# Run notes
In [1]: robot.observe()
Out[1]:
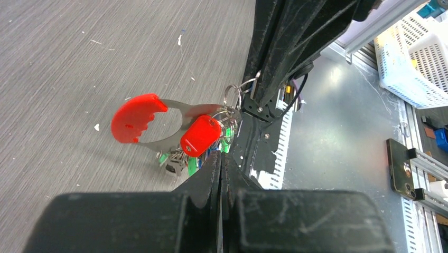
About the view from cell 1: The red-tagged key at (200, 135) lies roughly 39 millimeters from the fingertips.
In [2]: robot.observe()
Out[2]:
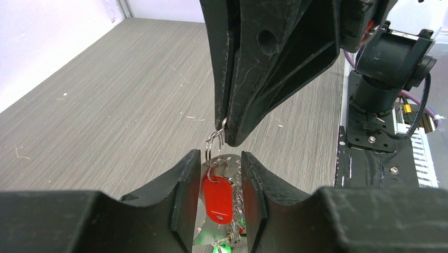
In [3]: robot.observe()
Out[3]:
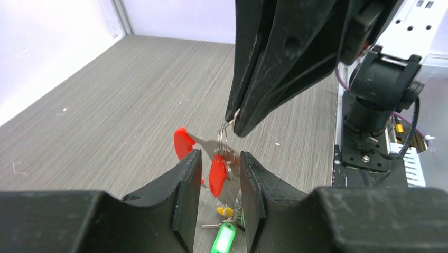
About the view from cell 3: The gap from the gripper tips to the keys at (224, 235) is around 185 millimeters.
